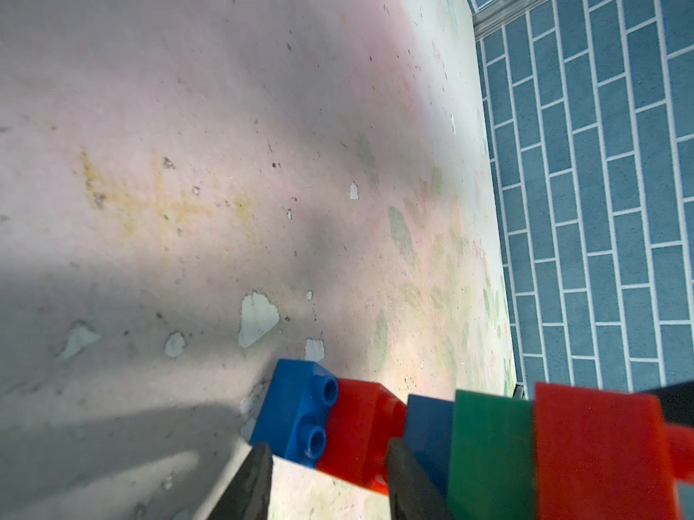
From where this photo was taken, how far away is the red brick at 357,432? 9.6 centimeters
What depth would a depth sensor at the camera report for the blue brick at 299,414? 9.4 centimeters
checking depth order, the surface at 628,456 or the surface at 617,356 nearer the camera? The surface at 628,456
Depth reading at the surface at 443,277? 28.4 centimeters
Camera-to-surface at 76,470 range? 5.9 centimeters
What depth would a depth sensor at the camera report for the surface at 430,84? 32.0 centimeters
